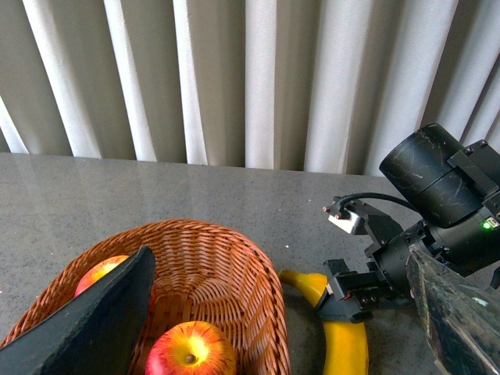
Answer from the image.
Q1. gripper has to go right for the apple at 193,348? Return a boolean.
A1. False

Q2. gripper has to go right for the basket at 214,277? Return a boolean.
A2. False

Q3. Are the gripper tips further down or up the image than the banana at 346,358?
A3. Up

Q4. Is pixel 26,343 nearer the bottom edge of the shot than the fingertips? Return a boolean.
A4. True

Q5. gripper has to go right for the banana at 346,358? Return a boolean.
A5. True

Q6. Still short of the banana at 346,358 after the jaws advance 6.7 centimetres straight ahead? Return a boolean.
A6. True

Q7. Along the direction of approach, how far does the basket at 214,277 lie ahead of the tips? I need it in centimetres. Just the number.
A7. 20.8

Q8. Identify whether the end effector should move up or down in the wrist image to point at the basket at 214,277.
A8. down

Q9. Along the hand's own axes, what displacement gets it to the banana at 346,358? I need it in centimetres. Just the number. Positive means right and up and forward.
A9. [8.0, -20.6, 9.2]

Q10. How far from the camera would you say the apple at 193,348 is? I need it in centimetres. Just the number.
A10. 24.7

